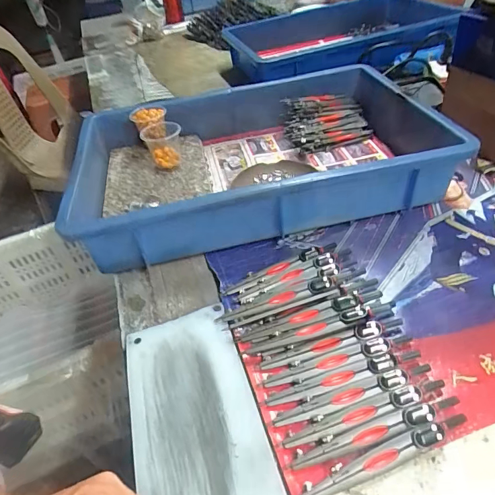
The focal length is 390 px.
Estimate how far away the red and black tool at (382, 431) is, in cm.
26.9
